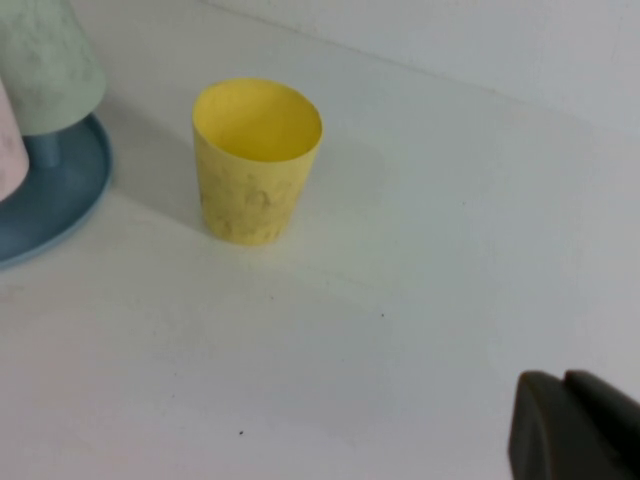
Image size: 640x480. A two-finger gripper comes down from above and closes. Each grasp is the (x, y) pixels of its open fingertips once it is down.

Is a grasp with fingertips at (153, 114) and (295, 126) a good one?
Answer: No

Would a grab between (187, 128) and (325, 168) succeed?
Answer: Yes

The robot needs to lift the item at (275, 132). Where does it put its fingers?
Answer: [[179, 142], [327, 166]]

